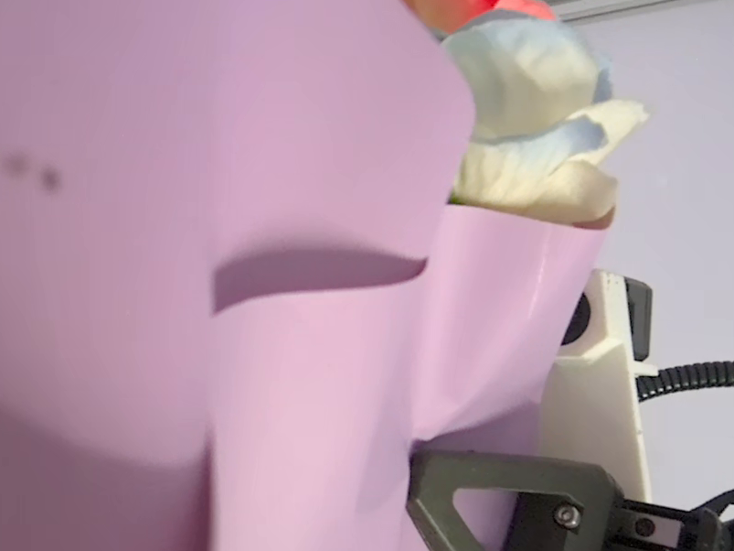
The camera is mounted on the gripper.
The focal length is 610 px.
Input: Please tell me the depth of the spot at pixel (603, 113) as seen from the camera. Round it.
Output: about 18 centimeters
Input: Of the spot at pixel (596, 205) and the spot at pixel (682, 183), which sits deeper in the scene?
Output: the spot at pixel (682, 183)
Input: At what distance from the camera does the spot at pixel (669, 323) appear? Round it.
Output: about 67 centimeters
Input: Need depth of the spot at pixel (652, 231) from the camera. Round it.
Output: about 68 centimeters
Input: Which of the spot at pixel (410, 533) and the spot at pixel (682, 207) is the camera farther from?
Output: the spot at pixel (682, 207)
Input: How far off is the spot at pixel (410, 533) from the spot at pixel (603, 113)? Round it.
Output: about 12 centimeters
